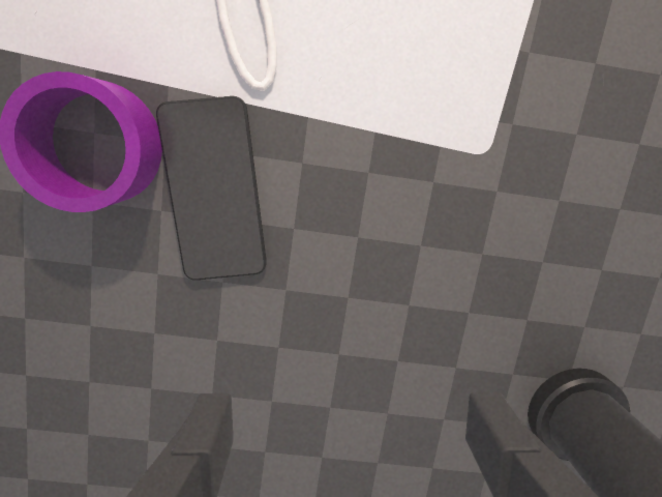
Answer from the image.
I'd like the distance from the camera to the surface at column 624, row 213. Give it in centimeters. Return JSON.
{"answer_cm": 39.4}

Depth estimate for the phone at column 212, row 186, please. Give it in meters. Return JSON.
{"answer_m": 0.366}

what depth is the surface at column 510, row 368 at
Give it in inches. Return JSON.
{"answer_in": 16.8}

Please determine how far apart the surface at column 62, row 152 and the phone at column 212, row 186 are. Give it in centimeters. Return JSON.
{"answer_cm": 12.3}

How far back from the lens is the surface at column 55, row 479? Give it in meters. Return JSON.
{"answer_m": 0.437}

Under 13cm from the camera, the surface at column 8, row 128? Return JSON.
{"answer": false}

